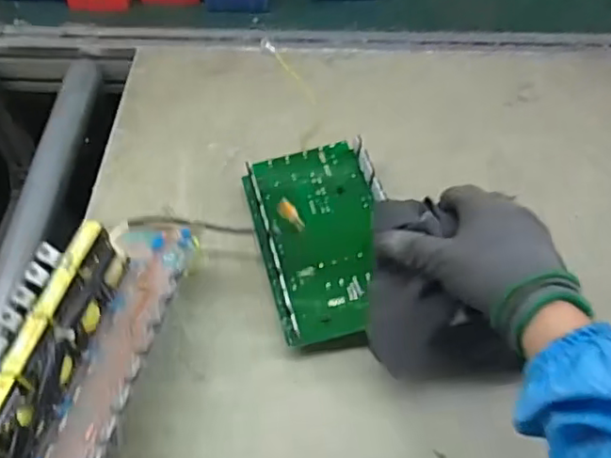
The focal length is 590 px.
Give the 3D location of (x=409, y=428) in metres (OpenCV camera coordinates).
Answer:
(0.084, 0.164, 0.484)

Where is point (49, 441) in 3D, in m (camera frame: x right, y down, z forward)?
(-0.180, 0.150, 0.397)

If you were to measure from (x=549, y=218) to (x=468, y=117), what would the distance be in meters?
0.163

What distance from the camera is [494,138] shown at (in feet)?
2.299

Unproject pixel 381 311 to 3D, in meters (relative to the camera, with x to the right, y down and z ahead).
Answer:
(0.058, 0.065, 0.463)

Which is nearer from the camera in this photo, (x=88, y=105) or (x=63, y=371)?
(x=63, y=371)

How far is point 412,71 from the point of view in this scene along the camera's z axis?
771 millimetres

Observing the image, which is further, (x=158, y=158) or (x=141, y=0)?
(x=141, y=0)

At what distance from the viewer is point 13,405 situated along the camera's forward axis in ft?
1.237

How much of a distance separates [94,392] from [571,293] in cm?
33.2

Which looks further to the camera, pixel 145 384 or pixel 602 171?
pixel 602 171

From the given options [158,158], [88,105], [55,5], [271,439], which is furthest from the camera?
[55,5]

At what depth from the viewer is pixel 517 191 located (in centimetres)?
65.1

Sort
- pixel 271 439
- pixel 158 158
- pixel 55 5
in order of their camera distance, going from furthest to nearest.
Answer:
pixel 55 5 → pixel 158 158 → pixel 271 439

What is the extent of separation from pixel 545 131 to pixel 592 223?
0.139 meters

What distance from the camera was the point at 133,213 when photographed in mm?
609

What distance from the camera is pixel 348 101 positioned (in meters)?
0.725

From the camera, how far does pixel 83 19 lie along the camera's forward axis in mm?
824

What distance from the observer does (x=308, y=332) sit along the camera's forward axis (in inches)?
20.02

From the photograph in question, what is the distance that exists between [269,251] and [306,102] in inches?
9.86

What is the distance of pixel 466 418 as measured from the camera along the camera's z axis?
19.07 inches

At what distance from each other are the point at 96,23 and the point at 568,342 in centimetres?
72.7

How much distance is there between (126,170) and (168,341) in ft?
0.711
